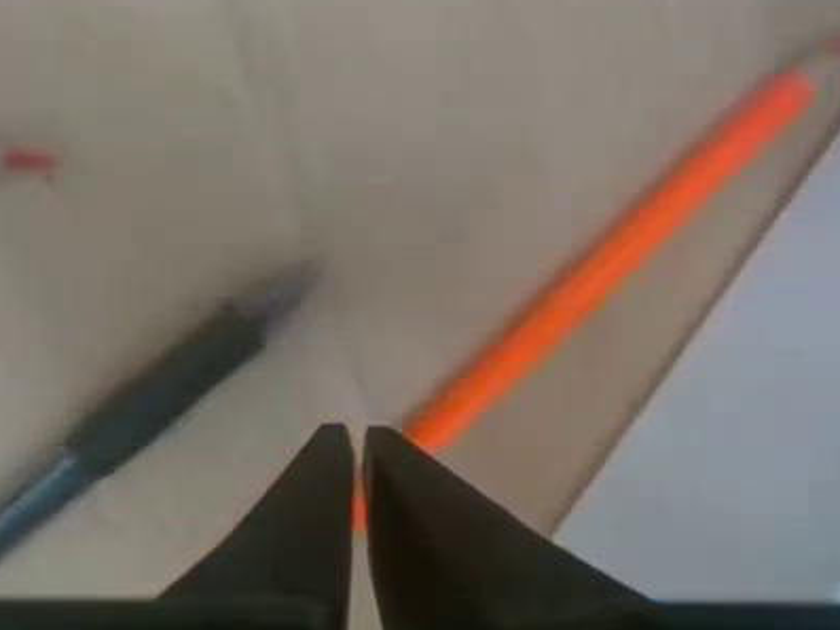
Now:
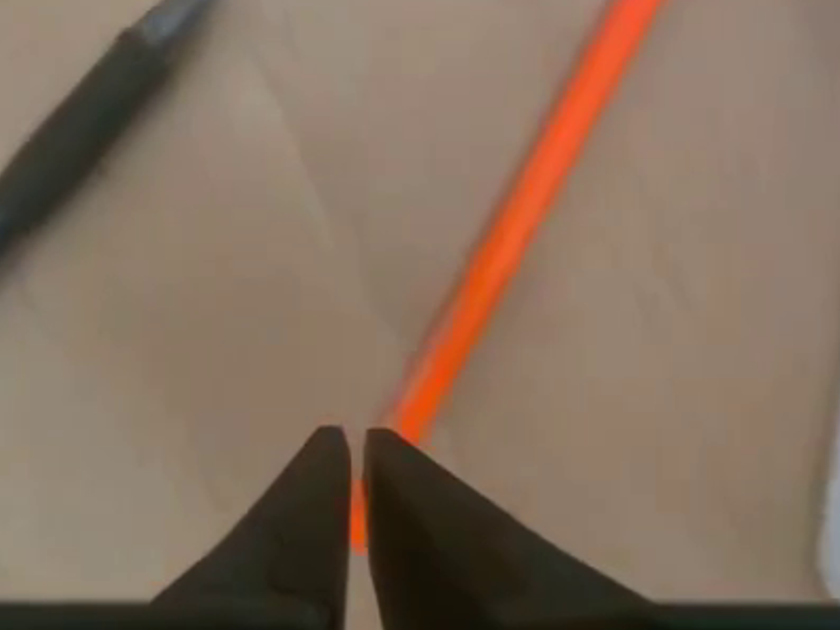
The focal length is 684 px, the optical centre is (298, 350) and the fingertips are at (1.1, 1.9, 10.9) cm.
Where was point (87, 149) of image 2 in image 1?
[170, 407]
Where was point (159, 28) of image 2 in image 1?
[259, 303]
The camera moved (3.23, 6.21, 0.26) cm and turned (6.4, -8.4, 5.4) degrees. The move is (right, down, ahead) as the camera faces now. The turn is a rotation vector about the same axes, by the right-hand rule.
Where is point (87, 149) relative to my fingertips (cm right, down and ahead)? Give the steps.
In image 1: (170, 407)
Lens distortion: small
Corrected for the turn = (170, 407) rotated by (-6.4, 8.4, -5.4) degrees = (280, 491)
Shift in y = 491 - 149 = 342 px
Pixels from centre = 491 - 350 = 141 px
Depth = (focal length × move down - pixels from centre × move ahead) / shift = (684 × 6.21 - 141 × 0.26) / 342 = (4247.64 - 36.66) / 342 = 4210.98 / 342 = 12.3 cm
Right of the camera = (x - centre x) × depth / focal length = (87 - 298) × 12.3 / 684 = -3.8 cm
Down from the camera = (y - centre y) × depth / focal length = (149 - 350) × 12.3 / 684 = -3.6 cm
Offset = (right, down, depth) - fingertips = (-3.8, -3.6, 12.3) - (1.1, 1.9, 10.9) = (-4.9, -5.5, 1.4) cm
Would the fingertips close on that exact spot? no
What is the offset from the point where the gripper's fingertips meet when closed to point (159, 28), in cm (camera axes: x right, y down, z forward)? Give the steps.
In image 1: (259, 303)
Lens distortion: small
Corrected for the turn = (259, 303) rotated by (-6.4, 8.4, -5.4) degrees = (359, 379)
Shift in y = 379 - 28 = 351 px
Pixels from centre = 379 - 350 = 29 px
Depth = (focal length × move down - pixels from centre × move ahead) / shift = (684 × 6.21 - 29 × 0.26) / 351 = (4247.64 - 7.54) / 351 = 4240.1 / 351 = 12.1 cm
Right of the camera = (x - centre x) × depth / focal length = (159 - 298) × 12.1 / 684 = -2.5 cm
Down from the camera = (y - centre y) × depth / focal length = (28 - 350) × 12.1 / 684 = -5.7 cm
Offset = (right, down, depth) - fingertips = (-2.5, -5.7, 12.1) - (1.1, 1.9, 10.9) = (-3.6, -7.6, 1.2) cm
Would the fingertips close on that exact spot? no
